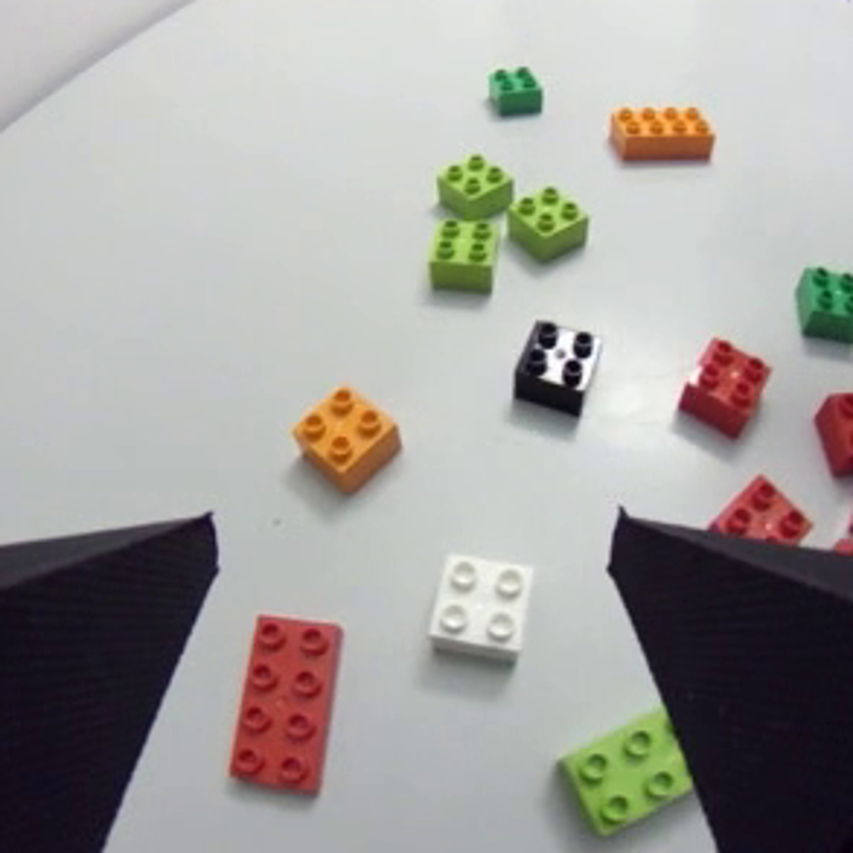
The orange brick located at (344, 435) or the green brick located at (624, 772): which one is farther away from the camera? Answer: The orange brick is further.
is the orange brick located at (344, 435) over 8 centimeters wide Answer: no
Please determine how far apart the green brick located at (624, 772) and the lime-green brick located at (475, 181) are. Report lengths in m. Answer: Roughly 0.292 meters in a straight line.
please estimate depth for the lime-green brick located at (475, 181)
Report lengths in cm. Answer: Somewhere near 35.3 centimeters.
